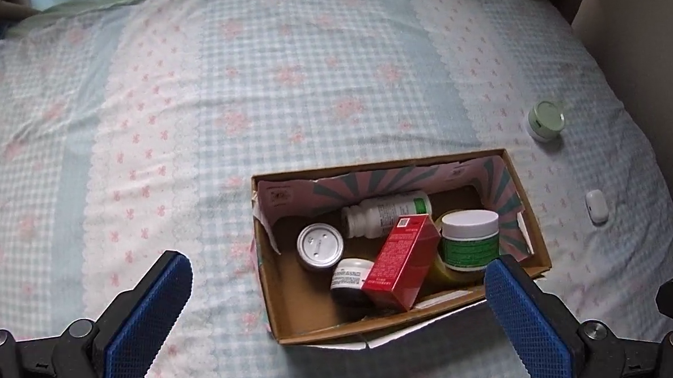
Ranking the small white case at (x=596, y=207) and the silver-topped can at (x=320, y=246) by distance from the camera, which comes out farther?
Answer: The small white case.
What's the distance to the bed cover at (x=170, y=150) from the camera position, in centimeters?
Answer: 46.2 cm.
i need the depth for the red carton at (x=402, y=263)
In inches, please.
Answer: 13.4 in.
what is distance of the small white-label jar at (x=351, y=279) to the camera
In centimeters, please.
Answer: 35.9 cm.
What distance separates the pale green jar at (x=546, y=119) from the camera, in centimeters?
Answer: 53.3 cm.
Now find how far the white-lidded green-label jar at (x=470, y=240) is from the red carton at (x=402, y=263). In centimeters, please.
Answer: 8.5 cm.
